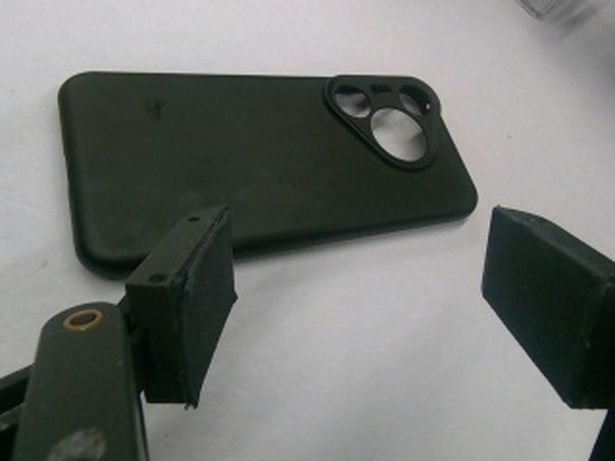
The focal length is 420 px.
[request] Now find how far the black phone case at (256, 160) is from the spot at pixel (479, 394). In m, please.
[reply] 0.125 m.
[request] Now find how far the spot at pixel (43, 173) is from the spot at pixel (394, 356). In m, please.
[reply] 0.139 m.
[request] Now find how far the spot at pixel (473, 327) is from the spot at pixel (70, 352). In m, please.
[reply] 0.154 m.
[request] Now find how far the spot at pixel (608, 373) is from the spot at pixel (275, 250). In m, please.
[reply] 0.104 m.
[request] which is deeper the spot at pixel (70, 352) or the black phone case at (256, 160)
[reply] The black phone case at (256, 160).
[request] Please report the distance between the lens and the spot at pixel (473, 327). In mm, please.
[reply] 173 mm.
